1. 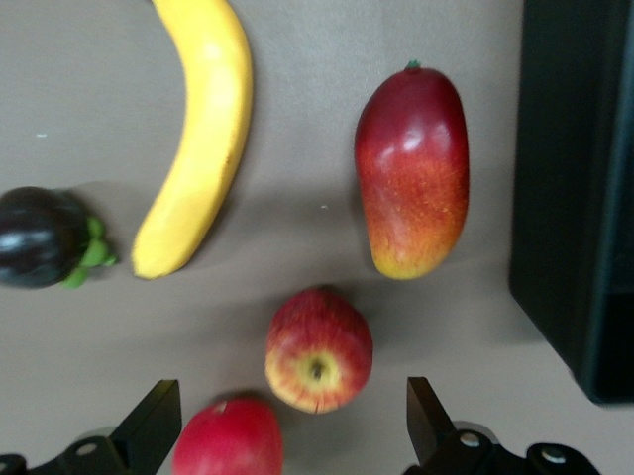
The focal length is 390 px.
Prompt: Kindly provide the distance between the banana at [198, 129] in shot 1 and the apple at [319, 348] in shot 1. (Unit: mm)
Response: 142

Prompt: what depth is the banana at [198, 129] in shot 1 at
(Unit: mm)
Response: 210

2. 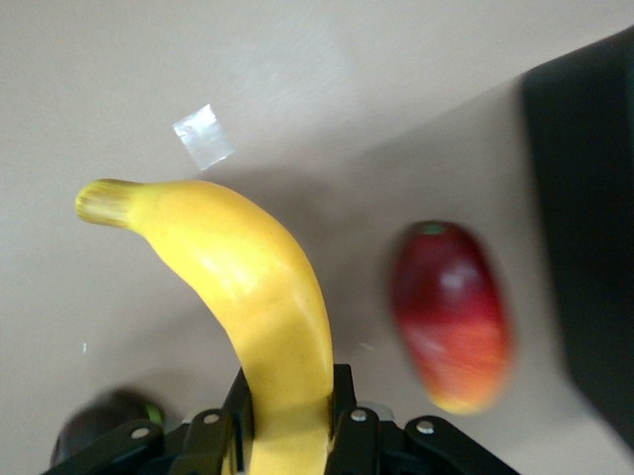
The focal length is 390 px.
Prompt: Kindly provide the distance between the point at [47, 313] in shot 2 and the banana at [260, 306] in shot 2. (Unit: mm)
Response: 200

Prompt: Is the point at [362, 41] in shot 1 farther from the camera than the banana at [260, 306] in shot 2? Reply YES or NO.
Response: YES

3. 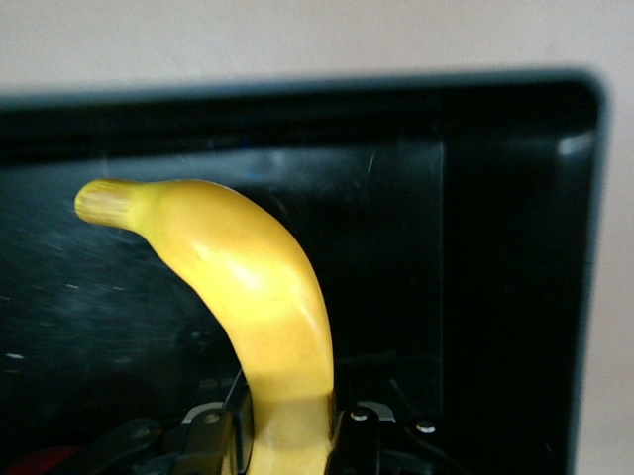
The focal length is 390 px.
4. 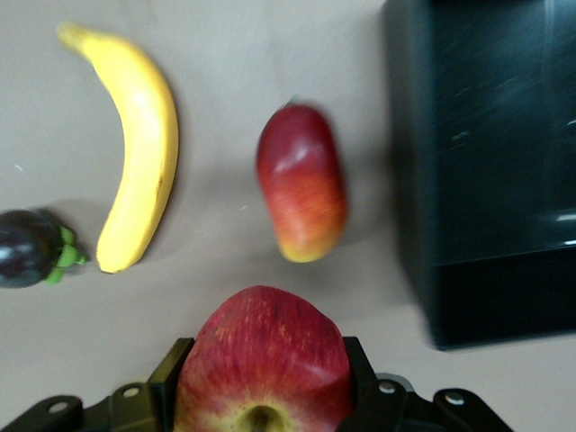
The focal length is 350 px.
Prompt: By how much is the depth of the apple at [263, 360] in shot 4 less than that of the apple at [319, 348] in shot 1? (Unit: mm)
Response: 105

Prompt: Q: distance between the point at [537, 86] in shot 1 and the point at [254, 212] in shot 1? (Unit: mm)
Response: 186

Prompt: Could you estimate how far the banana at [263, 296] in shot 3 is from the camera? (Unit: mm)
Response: 119

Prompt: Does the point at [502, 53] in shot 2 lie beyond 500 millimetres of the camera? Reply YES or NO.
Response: NO

